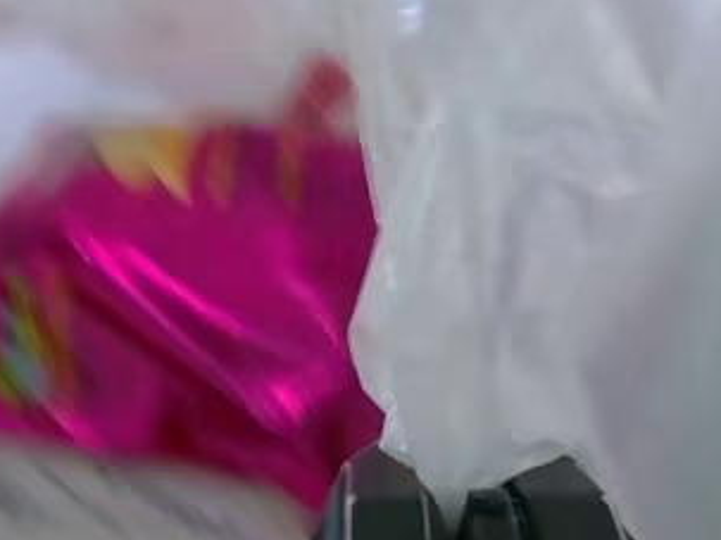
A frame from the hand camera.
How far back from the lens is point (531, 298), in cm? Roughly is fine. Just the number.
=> 10
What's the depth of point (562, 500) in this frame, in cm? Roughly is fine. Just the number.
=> 7
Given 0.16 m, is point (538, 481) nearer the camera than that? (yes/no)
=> yes
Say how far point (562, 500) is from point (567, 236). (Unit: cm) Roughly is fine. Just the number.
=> 4
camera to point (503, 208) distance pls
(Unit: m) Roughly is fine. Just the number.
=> 0.10
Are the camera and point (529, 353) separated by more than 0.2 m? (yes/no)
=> no
